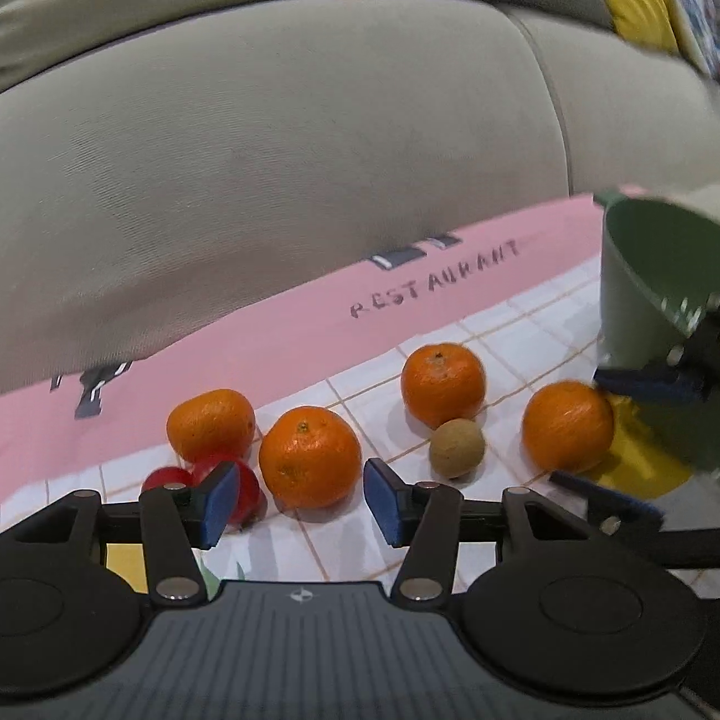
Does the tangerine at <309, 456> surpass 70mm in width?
no
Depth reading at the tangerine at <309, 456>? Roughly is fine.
168mm
